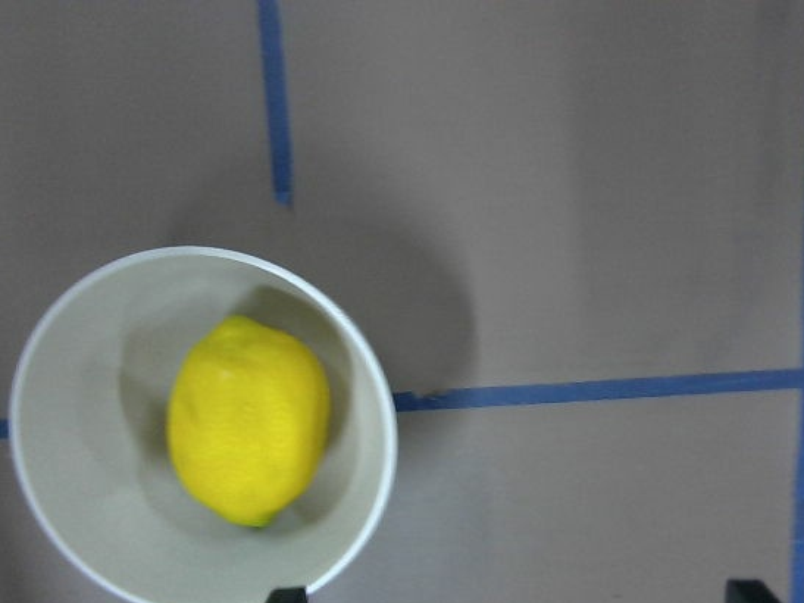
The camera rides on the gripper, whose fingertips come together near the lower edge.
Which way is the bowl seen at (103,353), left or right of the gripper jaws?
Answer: left
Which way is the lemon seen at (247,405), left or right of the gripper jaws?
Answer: left
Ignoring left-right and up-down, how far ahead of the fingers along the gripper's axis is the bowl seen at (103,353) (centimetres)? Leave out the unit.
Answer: 13.8
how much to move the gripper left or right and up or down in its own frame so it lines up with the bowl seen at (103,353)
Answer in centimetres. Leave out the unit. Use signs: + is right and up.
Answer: [-16.6, 4.2]
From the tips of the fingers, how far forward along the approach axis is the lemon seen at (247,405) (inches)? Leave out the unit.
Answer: 4.5
